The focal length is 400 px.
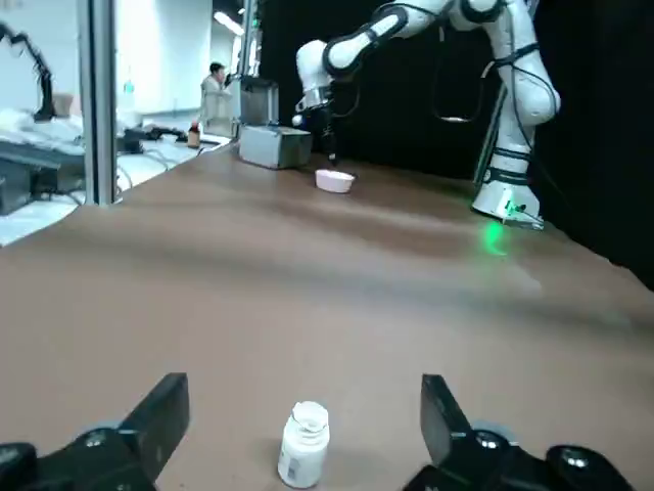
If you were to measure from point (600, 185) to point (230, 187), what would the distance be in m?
1.00

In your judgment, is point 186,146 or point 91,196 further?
point 186,146

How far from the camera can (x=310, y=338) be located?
0.47 metres

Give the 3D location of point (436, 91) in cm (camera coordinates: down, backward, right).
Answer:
(-70.7, -175.0, 47.9)

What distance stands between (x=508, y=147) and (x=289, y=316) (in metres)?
0.99

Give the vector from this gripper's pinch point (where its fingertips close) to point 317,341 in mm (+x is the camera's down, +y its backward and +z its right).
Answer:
(54, -307, -5)

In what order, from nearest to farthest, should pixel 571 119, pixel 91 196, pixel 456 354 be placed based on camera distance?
pixel 456 354 → pixel 91 196 → pixel 571 119

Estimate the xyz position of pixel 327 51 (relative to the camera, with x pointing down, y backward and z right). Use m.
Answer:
(-0.651, -1.289, -0.004)

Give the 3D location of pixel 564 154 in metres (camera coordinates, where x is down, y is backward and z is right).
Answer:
(-0.307, -1.257, 0.753)

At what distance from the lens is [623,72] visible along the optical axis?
40.94 inches

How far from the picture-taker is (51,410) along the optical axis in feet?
1.02

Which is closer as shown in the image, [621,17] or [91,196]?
[91,196]

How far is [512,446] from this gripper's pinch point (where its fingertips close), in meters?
0.08

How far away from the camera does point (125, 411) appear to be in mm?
323

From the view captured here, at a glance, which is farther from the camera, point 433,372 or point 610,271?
point 610,271

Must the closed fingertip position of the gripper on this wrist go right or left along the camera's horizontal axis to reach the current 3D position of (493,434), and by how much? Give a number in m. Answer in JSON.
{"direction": "right", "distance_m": 0.048}

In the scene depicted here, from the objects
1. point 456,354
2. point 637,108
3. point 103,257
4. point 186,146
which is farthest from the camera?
point 186,146

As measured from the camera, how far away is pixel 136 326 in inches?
16.83

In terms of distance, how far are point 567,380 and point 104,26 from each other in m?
0.84

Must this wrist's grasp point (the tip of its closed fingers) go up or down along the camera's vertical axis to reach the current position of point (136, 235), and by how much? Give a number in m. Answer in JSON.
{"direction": "up", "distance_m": 0.076}

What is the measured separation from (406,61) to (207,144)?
0.92 m

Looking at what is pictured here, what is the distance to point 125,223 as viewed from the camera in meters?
0.69

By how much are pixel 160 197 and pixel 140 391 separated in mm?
596

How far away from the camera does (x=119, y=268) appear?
0.54 m

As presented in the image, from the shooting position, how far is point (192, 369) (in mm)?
382

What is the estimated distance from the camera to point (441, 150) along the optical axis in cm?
185.1

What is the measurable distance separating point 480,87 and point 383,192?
83.2 centimetres
